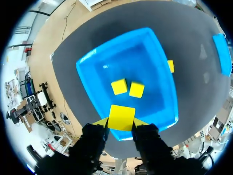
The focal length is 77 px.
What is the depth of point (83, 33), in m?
0.181
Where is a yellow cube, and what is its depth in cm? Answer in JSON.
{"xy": [121, 117], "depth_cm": 9.4}
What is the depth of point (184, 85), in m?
0.180
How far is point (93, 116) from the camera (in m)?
0.255
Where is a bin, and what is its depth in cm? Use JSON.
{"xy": [109, 65], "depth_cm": 19.7}
